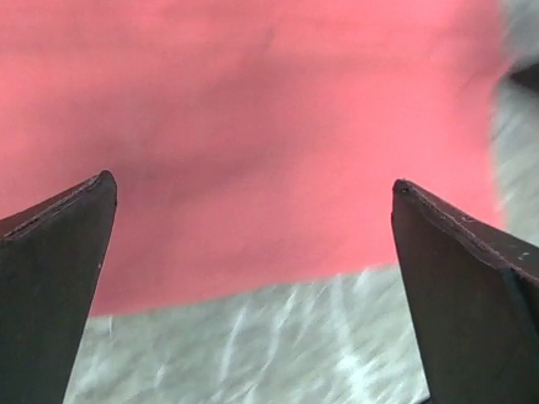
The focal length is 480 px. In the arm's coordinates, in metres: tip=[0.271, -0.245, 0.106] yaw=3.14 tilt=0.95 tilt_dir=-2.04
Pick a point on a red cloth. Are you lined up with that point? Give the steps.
Red cloth: pixel (243, 22)
Where the gripper would land, going straight down: (156, 157)
Offset right in the image ≈ 0.045 m
Offset up in the image ≈ 0.066 m
Image right, in the arm's axes = (cos(yaw), sin(yaw)) = (cos(3.14), sin(3.14)) = (-1.000, 0.002)
Image up, in the arm's axes = (-sin(yaw), cos(yaw)) = (-0.002, -1.000)
Move = offset right · image right + offset up · image up = 0.045 · (-1.000, 0.002) + 0.066 · (-0.002, -1.000) = (-0.045, -0.066) m
New position = tip + move = (0.271, -0.245) + (-0.045, -0.066) = (0.226, -0.311) m
Length of the move = √((-0.045)² + (-0.066)²) = 0.080 m
Lined up (within 0.02 m)? 0.080 ≥ 0.02, so no
